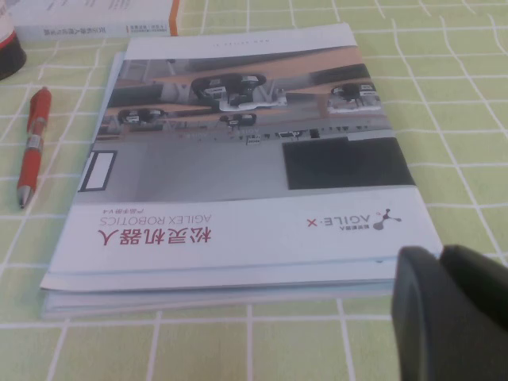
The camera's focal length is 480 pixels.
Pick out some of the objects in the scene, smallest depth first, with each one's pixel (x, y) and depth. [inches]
white book: [257, 167]; 12.7 in
red pen: [40, 102]; 15.7 in
white book: [32, 20]; 19.7 in

